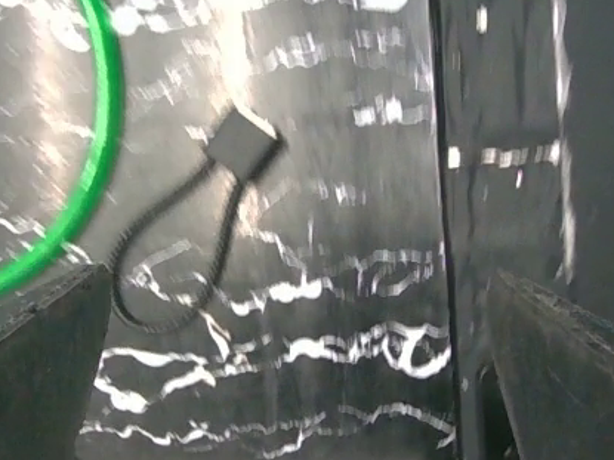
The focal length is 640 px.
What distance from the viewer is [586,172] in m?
0.35

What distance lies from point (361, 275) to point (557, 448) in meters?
0.25

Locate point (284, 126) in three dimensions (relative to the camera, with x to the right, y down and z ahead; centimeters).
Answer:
(-1.2, -5.9, 36.0)

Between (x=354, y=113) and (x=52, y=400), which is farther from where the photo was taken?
(x=354, y=113)

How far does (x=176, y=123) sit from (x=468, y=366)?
21.4 cm

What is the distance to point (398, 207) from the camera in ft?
1.17

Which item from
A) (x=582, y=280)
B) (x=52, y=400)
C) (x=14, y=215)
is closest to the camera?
(x=52, y=400)

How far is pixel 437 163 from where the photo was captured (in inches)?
13.91

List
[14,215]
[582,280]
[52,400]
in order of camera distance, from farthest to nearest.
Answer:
1. [14,215]
2. [582,280]
3. [52,400]

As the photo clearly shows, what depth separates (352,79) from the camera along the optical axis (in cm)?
35.5

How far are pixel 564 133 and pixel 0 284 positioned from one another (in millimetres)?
328

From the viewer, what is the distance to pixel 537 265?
35.3cm

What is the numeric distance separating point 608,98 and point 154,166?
25.5cm

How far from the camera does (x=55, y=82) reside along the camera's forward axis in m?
0.37

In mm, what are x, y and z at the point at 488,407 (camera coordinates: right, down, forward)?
(101, 98, 359)

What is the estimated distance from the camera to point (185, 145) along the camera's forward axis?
0.36 meters

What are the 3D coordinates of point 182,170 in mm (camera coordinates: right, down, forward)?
(-71, -34, 366)

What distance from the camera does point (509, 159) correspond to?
0.35 meters

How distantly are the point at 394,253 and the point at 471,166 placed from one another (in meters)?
0.06

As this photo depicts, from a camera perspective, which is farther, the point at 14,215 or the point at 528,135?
the point at 14,215

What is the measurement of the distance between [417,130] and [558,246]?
0.327ft

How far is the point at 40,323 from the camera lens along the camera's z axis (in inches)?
4.54

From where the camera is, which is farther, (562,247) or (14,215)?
(14,215)
